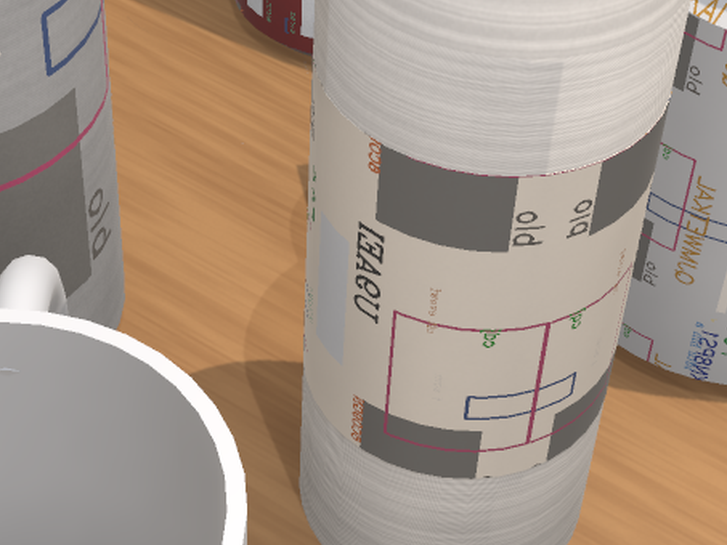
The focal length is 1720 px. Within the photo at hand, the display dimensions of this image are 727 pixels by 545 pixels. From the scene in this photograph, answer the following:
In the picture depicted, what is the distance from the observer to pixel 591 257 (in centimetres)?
28.4

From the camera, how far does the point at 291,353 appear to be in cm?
39.1

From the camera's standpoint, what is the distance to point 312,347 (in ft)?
1.06

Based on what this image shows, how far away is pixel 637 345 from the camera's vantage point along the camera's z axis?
385 mm

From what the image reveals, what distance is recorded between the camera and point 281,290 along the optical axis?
1.328ft

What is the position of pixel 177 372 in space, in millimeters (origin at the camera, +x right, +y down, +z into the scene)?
(-30, 16, 278)

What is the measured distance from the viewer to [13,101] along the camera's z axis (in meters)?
0.31

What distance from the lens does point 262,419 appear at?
37.7 cm

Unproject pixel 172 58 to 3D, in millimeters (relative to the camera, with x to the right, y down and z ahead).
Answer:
(-51, -58, 464)

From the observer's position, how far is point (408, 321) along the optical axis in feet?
0.95

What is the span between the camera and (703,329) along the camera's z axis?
37.2 cm

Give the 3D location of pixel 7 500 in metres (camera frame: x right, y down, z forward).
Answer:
(-0.065, 0.042, 0.317)
